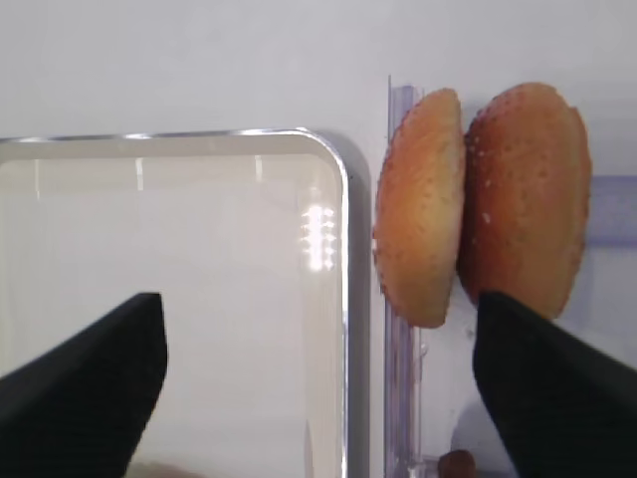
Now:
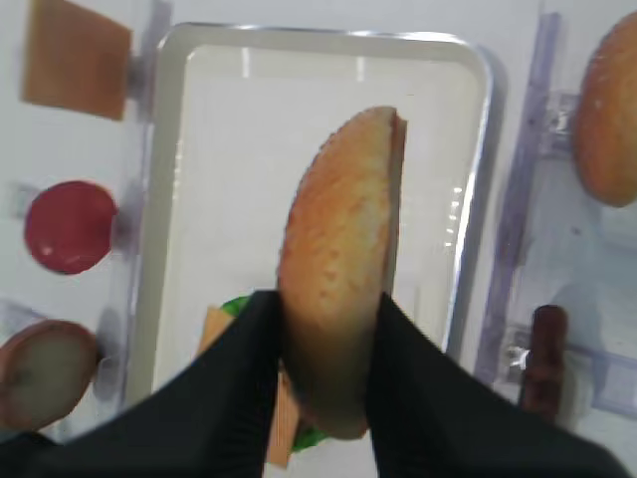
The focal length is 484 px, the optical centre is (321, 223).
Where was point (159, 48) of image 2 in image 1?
out of view
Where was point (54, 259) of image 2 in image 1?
out of view
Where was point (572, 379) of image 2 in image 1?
out of view
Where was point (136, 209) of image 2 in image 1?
out of view
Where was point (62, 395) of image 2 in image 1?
out of view
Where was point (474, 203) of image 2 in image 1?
[354, 316]
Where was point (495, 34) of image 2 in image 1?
[345, 118]
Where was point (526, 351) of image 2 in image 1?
out of view
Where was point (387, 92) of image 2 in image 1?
[235, 192]
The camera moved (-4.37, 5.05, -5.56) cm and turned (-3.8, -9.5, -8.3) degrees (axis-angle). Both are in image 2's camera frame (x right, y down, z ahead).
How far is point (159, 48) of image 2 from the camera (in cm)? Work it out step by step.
In image 1: out of view, so can't triangulate
Depth by eye ≈ 38.3 cm
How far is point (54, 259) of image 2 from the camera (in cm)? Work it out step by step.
In image 1: out of view, so can't triangulate
Depth by eye ≈ 38.7 cm
